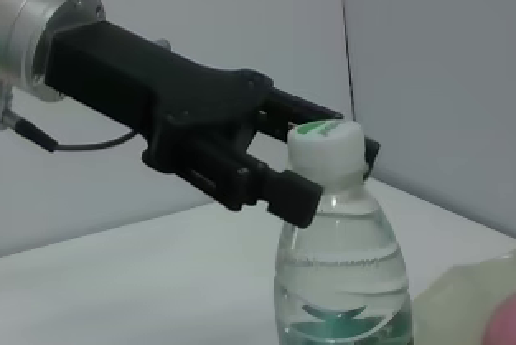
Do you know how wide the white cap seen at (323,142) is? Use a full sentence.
Width-wise, the white cap seen at (323,142) comes in at 31mm.
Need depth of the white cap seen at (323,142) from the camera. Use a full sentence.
In camera coordinates, the white cap seen at (323,142) has a depth of 406mm.
